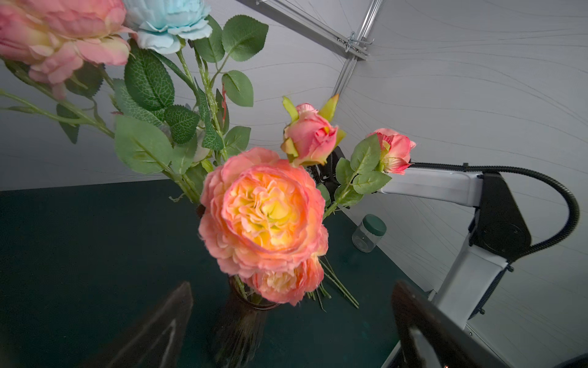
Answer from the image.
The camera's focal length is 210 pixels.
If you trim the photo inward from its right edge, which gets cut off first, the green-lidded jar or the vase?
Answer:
the green-lidded jar
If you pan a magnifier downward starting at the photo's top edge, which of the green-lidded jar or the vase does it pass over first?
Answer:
the green-lidded jar
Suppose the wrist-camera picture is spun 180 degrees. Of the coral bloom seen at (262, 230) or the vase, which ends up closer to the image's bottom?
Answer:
the coral bloom
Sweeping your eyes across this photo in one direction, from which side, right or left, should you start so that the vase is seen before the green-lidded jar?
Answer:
left
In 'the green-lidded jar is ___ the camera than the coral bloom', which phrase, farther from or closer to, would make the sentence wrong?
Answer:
closer to
